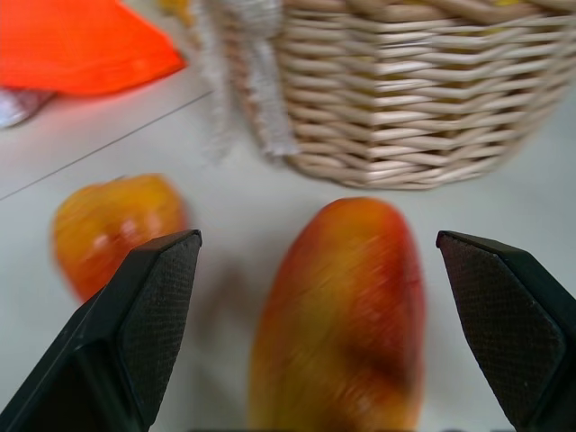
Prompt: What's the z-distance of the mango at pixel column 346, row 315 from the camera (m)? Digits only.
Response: 0.099

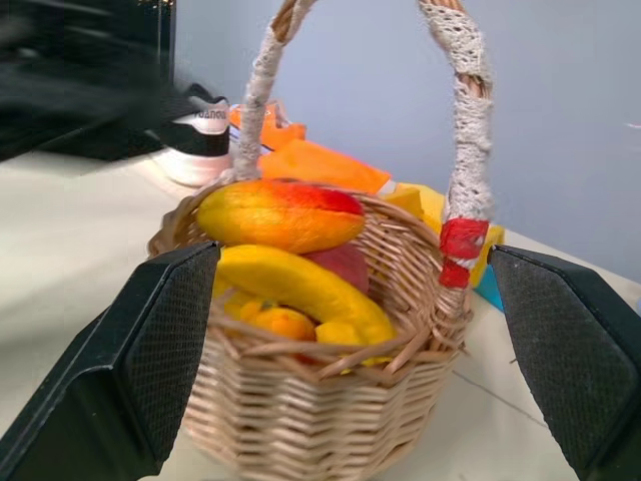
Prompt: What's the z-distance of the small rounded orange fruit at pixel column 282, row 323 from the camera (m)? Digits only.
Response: 0.236

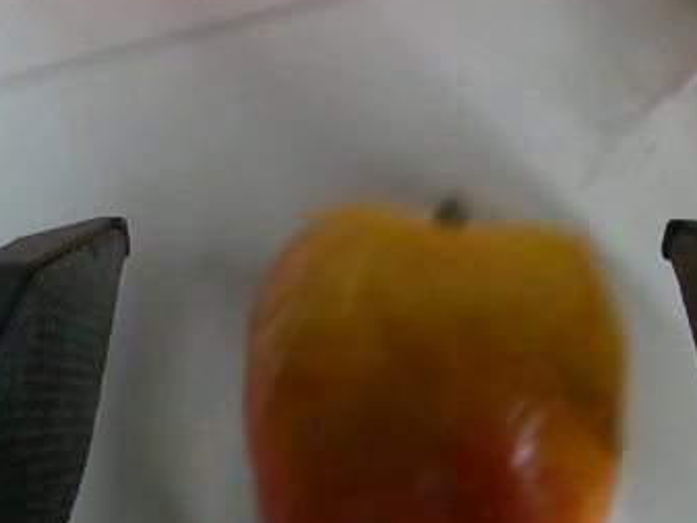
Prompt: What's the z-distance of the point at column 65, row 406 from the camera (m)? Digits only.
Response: 0.082

